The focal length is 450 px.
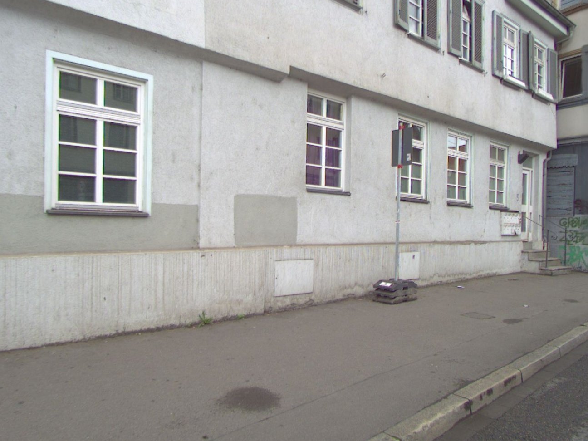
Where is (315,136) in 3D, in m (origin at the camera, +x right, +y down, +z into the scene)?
(0.37, -1.42, 7.98)

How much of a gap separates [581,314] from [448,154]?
14.5 feet

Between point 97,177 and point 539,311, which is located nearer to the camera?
point 97,177

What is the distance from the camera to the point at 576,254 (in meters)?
14.2

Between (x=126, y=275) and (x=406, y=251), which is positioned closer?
(x=126, y=275)

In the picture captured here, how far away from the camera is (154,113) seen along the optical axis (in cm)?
556

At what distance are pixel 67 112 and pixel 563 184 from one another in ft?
48.0

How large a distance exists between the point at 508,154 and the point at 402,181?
484cm

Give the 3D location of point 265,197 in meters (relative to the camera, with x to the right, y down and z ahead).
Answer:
(-0.43, -0.32, 6.69)

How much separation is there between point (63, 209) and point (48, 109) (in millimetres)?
1045

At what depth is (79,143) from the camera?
5.04m

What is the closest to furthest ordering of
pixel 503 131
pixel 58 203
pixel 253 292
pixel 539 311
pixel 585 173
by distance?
pixel 58 203
pixel 253 292
pixel 539 311
pixel 503 131
pixel 585 173

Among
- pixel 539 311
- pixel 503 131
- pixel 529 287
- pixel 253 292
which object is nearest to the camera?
pixel 253 292

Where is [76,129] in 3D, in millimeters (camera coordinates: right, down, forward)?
(-2476, -999, 5008)

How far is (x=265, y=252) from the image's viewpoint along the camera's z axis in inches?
258

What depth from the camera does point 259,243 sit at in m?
6.64

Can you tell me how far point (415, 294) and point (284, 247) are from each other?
3059 mm

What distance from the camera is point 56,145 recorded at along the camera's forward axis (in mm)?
4884

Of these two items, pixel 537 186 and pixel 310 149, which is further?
pixel 537 186

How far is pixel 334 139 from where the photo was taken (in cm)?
831

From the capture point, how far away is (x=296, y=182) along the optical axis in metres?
7.17

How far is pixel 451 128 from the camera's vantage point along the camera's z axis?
10.6m

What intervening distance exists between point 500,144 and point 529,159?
2.32 meters
